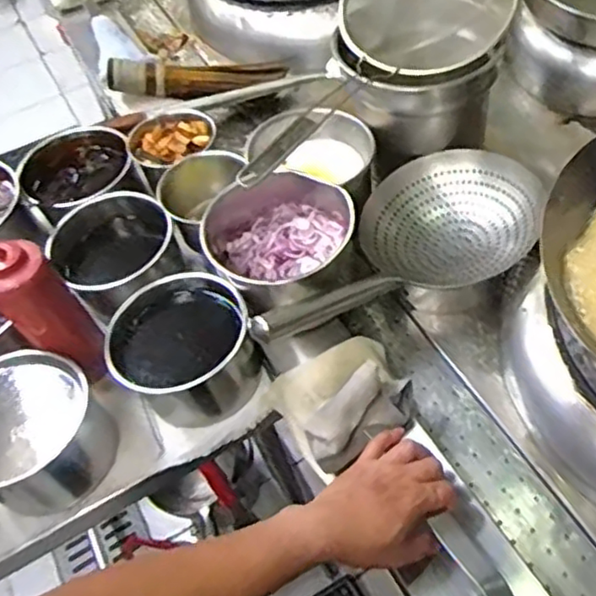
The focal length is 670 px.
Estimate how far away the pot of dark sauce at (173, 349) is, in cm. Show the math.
Edges: (104, 355), (261, 355)
Actual span ~ 18.8 cm
Span in the image = 261 - 104 = 157 px
Distance = focal length * actual span / span in the image = 670 * 18.8 / 157 = 80.2 cm
